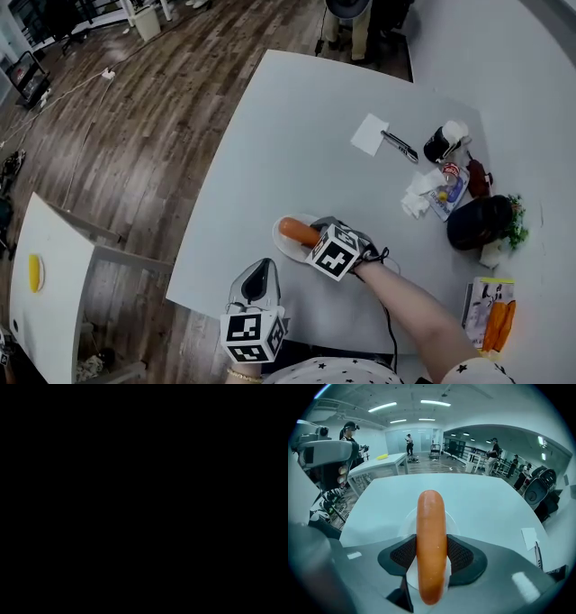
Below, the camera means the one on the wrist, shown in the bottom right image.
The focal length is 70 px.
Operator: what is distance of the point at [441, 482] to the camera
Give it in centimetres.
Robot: 30.1
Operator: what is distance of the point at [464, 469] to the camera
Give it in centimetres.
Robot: 244.0
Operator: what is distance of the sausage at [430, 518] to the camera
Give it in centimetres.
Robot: 8.9
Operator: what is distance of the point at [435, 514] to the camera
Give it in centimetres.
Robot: 9.2
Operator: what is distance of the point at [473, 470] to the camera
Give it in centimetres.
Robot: 236.7
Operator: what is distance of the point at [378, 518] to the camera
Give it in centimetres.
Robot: 16.7
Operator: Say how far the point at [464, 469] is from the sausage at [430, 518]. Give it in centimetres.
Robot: 296.0
